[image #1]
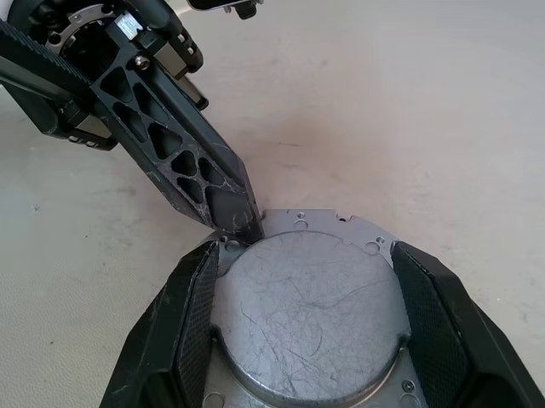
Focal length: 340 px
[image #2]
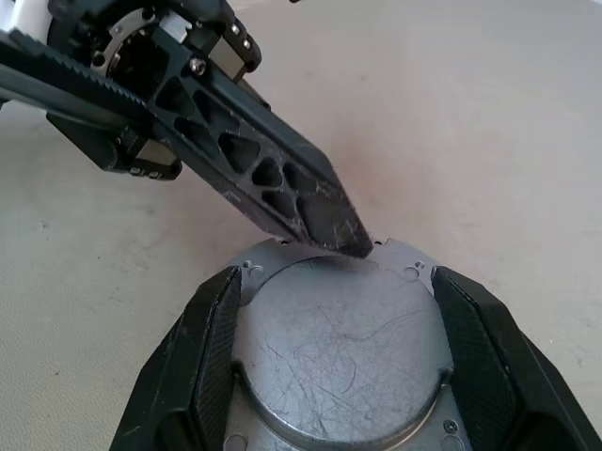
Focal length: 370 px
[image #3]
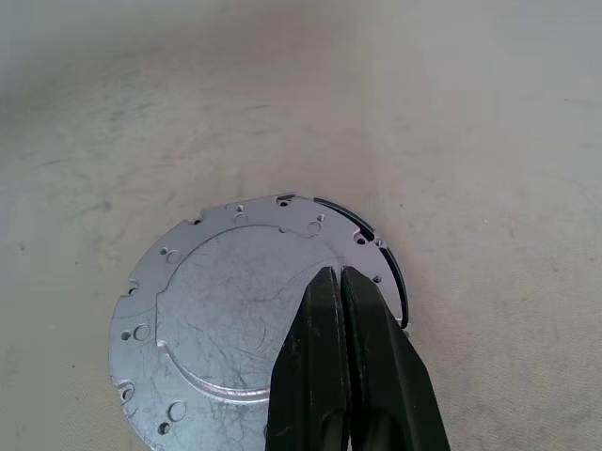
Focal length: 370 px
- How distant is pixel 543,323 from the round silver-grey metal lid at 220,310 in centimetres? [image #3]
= 11.0
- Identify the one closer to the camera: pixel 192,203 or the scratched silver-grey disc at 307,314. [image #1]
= scratched silver-grey disc at 307,314
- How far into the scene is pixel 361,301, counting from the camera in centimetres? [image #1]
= 9.2
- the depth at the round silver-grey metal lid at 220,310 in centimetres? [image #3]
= 10.7
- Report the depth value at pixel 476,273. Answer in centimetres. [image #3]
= 14.1
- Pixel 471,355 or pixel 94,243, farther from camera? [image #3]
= pixel 94,243
